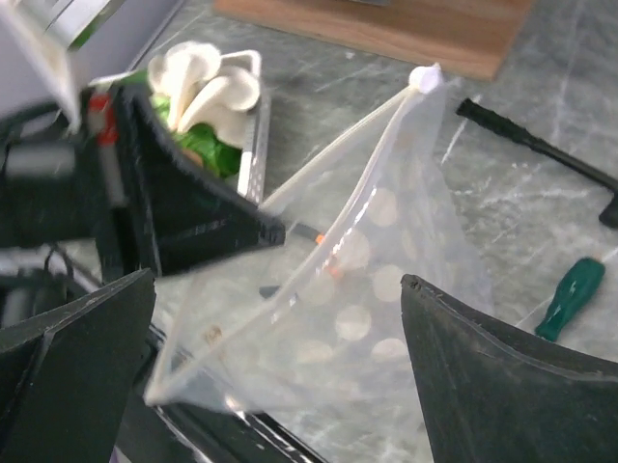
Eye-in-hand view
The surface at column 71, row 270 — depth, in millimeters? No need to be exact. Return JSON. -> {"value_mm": 541}
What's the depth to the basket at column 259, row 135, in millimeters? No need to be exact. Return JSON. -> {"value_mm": 489}
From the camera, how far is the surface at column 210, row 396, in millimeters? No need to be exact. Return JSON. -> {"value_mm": 449}
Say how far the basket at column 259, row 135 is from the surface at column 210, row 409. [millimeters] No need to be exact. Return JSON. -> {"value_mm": 311}
